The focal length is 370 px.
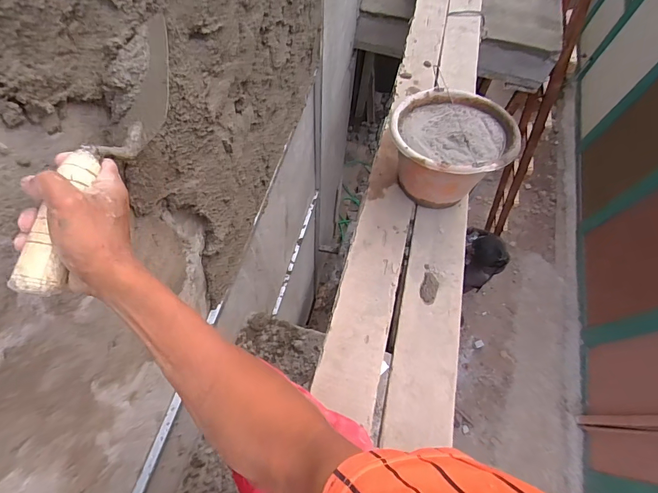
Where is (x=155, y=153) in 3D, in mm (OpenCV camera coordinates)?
(-230, -123, 484)

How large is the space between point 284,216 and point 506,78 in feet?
5.605

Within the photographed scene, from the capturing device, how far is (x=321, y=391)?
0.632 metres

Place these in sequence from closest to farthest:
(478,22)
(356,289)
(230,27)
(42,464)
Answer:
1. (42,464)
2. (230,27)
3. (356,289)
4. (478,22)

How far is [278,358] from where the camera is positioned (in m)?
1.250

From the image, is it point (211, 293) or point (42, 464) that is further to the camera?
point (211, 293)

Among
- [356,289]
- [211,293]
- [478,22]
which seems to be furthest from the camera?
[478,22]

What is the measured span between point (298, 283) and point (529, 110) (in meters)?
1.939

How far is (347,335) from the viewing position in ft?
2.273

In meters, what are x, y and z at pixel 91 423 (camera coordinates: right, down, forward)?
(-0.353, 0.264, 0.544)

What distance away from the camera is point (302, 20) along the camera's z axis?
99.2 centimetres

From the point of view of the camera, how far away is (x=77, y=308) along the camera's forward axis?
1.458 ft

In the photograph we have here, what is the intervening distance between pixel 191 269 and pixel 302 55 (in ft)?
2.358

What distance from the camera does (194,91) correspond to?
540 millimetres

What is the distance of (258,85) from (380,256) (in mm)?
449

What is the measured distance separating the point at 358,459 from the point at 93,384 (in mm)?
444

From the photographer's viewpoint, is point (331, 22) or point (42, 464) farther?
point (331, 22)

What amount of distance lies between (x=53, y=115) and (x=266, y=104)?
0.584 m

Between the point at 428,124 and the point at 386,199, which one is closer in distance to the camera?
the point at 428,124

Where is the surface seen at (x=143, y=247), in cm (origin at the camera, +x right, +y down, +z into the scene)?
(-27.8, 0.2, 55.0)

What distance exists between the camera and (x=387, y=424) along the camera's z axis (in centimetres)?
62.2

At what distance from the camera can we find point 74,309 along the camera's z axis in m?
0.440

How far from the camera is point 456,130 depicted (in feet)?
2.576
